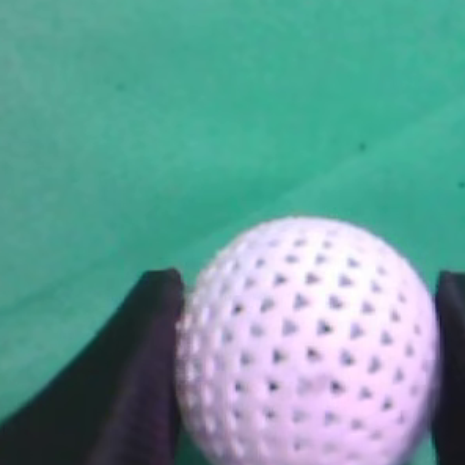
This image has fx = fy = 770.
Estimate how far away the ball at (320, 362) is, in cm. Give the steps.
Real span ≈ 3.5 cm
Endpoints: (176, 362), (437, 362)
Apparent span = 437 - 176 = 261 px
Distance from the camera = focal length × real span / apparent span = 770 × 3.5 / 261 = 10.3 cm
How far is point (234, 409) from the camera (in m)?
0.098
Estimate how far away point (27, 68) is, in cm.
13.0
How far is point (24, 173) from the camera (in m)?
0.130
